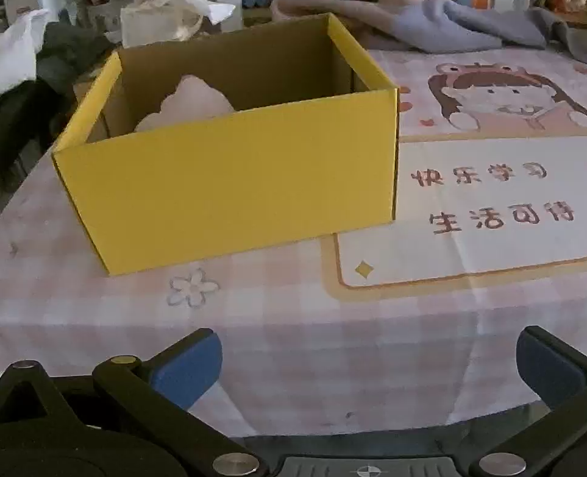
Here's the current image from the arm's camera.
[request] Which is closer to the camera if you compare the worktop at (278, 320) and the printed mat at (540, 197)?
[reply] Pretty sure it's the worktop.
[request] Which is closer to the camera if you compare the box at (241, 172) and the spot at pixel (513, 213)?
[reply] Pretty sure it's the box at (241, 172).
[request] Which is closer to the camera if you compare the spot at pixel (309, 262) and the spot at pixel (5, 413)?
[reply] Pretty sure it's the spot at pixel (5, 413).
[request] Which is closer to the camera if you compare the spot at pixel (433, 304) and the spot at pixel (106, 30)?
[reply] Pretty sure it's the spot at pixel (433, 304).
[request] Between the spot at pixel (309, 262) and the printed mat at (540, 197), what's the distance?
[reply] Roughly 22 cm in a straight line.
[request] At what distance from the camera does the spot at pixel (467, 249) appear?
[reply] 33 cm, roughly.
